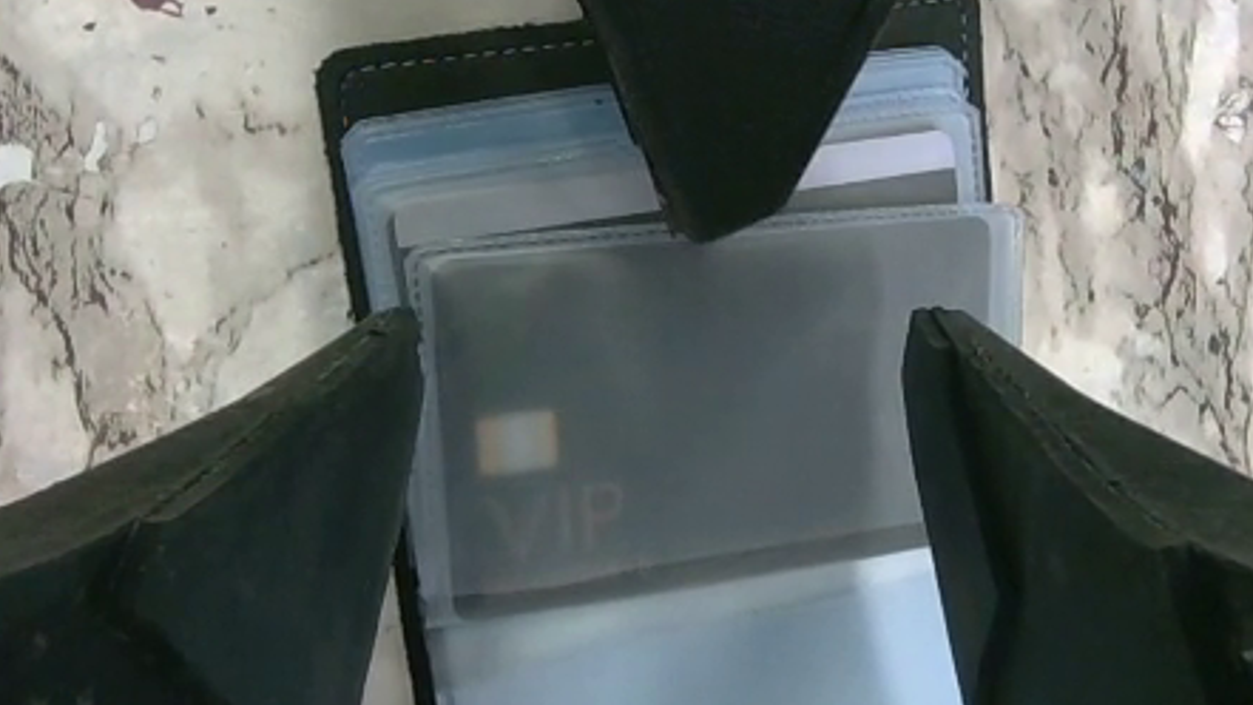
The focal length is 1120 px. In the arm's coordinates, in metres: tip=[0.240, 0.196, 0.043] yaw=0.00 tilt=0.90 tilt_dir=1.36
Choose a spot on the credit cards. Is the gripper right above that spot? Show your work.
Credit cards: at (680, 442)
Where the gripper would land: (650, 326)
Error right in the picture ≈ 0.005 m
Error up in the picture ≈ -0.018 m
Picture right, in the arm's axes = (cos(yaw), sin(yaw)) = (cos(0.00), sin(0.00)) = (1.000, 0.000)
Picture up, in the arm's axes = (-sin(yaw), cos(yaw)) = (0.000, 1.000)
Move = error right × picture right + error up × picture up = 0.005 × (1.000, 0.000) + (-0.018) × (0.000, 1.000) = (0.005, -0.018) m
Goal = tip + move = (0.240, 0.196) + (0.005, -0.018) = (0.245, 0.178) m
Distance to move = √(0.005² + (-0.018)²) = 0.019 m
Lined up (within 0.02 m)? 0.019 < 0.02, so yes
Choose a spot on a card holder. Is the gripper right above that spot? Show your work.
Card holder: at (359, 115)
Where the gripper would land: (650, 326)
Error right in the picture ≈ -0.041 m
Error up in the picture ≈ 0.032 m
Picture right, in the arm's axes = (cos(yaw), sin(yaw)) = (cos(0.00), sin(0.00)) = (1.000, 0.000)
Picture up, in the arm's axes = (-sin(yaw), cos(yaw)) = (0.000, 1.000)
Move = error right × picture right + error up × picture up = -0.041 × (1.000, 0.000) + 0.032 × (0.000, 1.000) = (-0.041, 0.032) m
Goal = tip + move = (0.240, 0.196) + (-0.041, 0.032) = (0.199, 0.228) m
Distance to move = √((-0.041)² + 0.032²) = 0.052 m
Lined up (within 0.02 m)? 0.052 ≥ 0.02, so no
